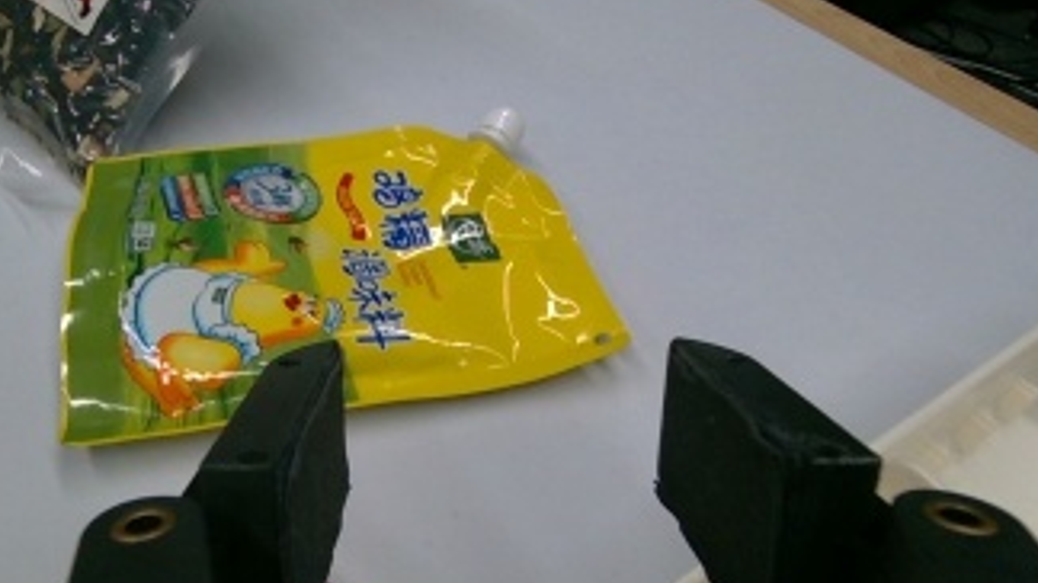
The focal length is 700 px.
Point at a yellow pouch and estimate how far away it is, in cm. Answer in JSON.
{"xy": [382, 238], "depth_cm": 29.8}
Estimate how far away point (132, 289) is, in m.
0.256
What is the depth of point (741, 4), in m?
0.441
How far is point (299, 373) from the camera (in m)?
0.090
